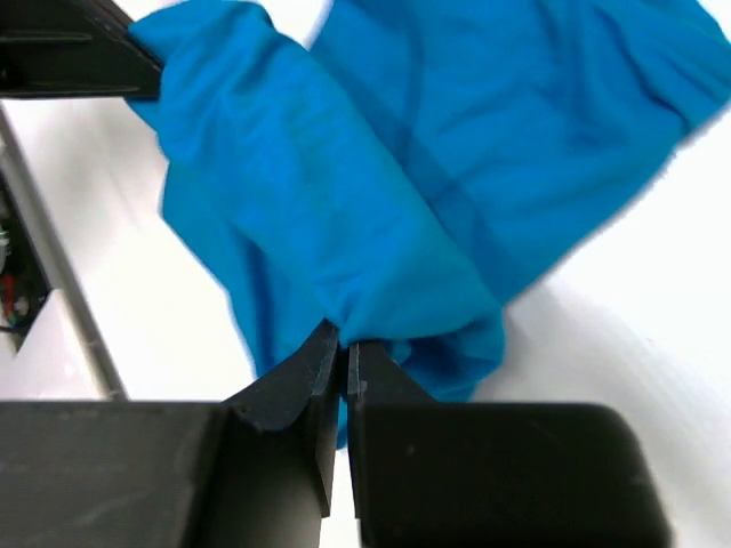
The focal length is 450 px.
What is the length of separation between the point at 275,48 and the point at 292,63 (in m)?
0.013

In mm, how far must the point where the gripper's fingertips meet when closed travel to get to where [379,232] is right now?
35

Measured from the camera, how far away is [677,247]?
0.569 ft

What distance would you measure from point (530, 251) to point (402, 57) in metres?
0.114

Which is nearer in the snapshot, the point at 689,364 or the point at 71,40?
the point at 689,364

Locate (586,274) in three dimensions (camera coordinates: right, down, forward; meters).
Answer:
(0.095, -0.003, 0.191)

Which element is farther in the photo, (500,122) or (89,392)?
(89,392)

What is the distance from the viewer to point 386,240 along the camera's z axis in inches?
5.95

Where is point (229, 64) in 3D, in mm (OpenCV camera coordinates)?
(-62, -97, 200)

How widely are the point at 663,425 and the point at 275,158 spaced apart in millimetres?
188

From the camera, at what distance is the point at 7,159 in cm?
51.0

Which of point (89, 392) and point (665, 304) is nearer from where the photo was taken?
point (665, 304)

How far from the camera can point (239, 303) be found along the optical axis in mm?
247

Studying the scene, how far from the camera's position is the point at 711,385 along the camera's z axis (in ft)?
0.553

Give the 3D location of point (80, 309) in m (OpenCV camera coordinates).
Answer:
(-0.276, 0.028, 0.429)

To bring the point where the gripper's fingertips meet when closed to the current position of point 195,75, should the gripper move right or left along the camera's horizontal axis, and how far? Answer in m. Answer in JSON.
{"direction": "left", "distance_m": 0.071}

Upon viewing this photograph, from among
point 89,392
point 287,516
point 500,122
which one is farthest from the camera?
point 89,392

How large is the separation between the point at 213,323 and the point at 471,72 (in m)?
0.234

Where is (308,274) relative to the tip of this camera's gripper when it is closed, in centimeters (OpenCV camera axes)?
(-1.3, -1.9, 0.4)

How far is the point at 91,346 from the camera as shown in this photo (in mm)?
418

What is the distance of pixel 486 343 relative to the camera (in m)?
0.183

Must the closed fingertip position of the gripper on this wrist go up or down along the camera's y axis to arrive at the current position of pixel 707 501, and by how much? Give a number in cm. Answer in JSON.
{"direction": "down", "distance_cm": 6.8}

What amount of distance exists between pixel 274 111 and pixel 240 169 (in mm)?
28

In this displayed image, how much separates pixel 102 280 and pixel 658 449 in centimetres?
42.8

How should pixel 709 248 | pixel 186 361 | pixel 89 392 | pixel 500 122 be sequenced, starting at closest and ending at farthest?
pixel 709 248, pixel 500 122, pixel 186 361, pixel 89 392

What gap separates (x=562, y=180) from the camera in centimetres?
18.6

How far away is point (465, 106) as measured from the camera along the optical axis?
0.673ft
